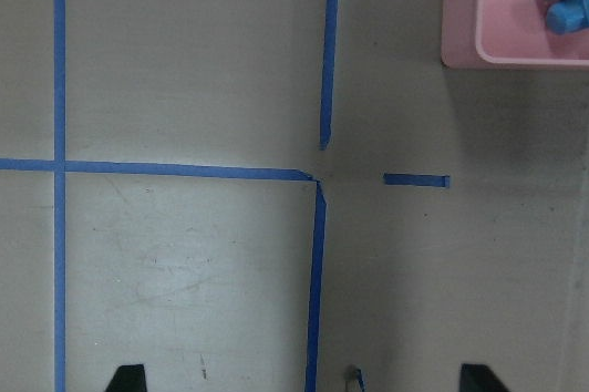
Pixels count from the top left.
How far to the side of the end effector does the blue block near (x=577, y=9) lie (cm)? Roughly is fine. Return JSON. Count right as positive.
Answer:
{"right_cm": 24}
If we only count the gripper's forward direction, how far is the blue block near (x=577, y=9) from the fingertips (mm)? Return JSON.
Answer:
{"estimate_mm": 282}
